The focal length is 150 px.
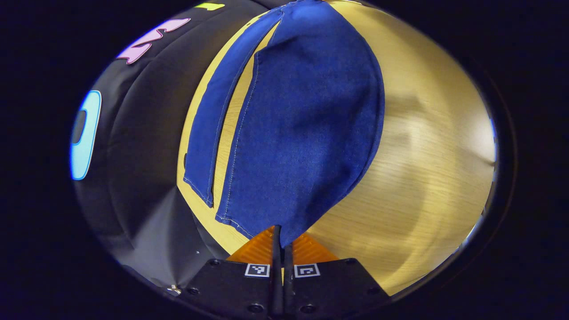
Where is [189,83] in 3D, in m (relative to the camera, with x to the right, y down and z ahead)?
(-0.349, -0.330, 0.358)

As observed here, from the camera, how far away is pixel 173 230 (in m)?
0.34

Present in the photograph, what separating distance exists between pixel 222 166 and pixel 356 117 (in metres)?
0.20

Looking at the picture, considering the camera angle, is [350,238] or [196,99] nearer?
[350,238]

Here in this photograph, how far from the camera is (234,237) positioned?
0.19 metres

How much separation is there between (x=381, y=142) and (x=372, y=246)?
10.1 cm

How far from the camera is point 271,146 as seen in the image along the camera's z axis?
0.489ft

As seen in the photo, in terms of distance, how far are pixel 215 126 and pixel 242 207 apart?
175 millimetres

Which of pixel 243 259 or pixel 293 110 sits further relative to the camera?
pixel 293 110

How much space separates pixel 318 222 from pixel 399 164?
0.09 metres

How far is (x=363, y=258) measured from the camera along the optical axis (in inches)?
3.34

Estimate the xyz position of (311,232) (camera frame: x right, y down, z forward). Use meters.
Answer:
(0.026, 0.076, 0.120)

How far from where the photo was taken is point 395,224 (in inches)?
3.04

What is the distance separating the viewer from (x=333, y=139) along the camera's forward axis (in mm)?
110

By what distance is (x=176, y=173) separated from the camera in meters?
0.43

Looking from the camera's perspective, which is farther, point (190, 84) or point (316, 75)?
point (190, 84)

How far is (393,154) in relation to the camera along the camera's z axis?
8.7cm
